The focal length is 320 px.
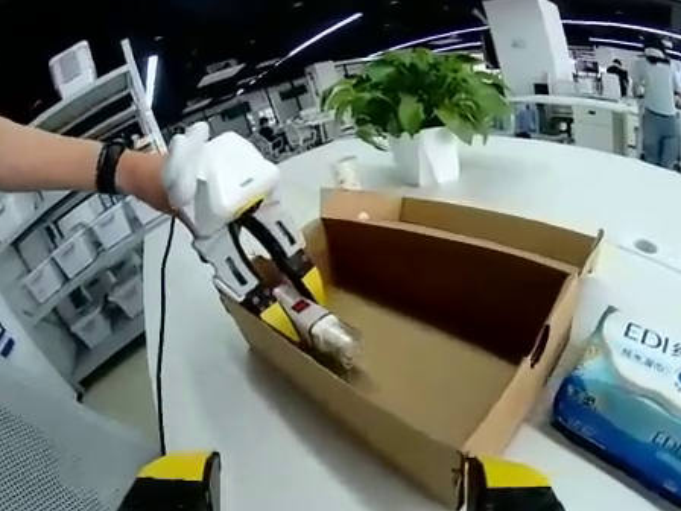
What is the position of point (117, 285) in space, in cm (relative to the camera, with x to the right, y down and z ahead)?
(-173.6, 15.9, 206.4)

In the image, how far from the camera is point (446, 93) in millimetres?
541

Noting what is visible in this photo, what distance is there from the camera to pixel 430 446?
121 millimetres

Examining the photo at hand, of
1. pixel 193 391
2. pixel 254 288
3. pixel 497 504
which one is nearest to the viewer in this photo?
pixel 497 504

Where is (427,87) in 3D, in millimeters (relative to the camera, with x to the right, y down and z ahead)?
(162, -327, 538)

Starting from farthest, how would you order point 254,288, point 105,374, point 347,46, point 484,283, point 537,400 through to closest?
1. point 347,46
2. point 105,374
3. point 254,288
4. point 484,283
5. point 537,400

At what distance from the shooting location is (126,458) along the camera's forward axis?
0.204 metres

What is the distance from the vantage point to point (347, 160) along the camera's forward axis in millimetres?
721

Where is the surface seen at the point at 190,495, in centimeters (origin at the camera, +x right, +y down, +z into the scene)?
(-4.5, 6.7, 6.6)

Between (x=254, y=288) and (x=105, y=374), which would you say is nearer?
(x=254, y=288)

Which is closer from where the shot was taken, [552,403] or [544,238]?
[552,403]

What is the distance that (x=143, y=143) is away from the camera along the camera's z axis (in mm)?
1740

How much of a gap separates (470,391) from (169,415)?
0.304 meters

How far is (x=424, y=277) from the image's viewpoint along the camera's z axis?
297mm

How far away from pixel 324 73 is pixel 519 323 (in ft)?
21.367

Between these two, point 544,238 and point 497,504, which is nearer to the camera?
point 497,504

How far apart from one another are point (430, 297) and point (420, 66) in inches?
18.19

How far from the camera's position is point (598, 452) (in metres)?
0.131

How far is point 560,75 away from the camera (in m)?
3.415

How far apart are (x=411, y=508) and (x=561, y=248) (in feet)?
1.005

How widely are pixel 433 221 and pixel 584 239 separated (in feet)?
0.693

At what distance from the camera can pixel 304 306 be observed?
0.948 ft

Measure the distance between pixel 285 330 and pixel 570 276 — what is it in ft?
0.769
